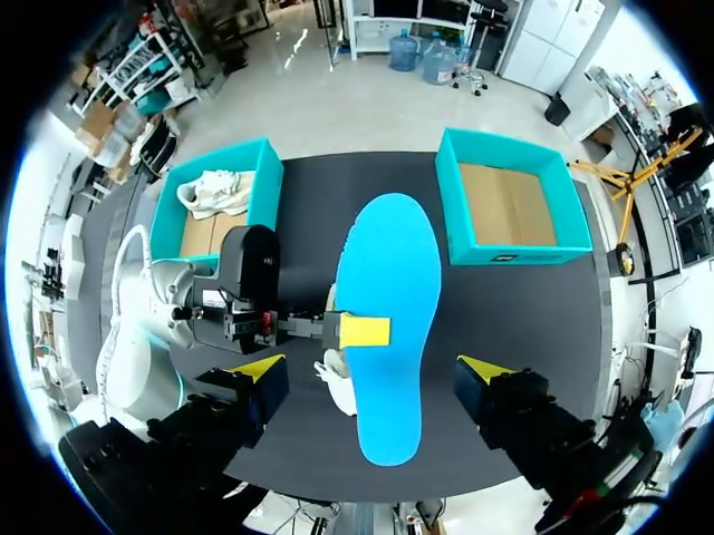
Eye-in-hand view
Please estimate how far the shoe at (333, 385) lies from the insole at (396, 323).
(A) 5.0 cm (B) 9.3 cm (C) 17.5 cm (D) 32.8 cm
(D) 32.8 cm
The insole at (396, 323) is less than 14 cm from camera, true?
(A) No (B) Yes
(A) No
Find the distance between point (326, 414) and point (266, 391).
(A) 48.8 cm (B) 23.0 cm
(A) 48.8 cm
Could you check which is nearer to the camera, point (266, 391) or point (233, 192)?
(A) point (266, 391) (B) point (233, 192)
(A) point (266, 391)
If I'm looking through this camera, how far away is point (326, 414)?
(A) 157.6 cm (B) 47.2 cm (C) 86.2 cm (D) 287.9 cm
(B) 47.2 cm
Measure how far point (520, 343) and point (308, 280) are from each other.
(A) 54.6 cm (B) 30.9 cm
(A) 54.6 cm
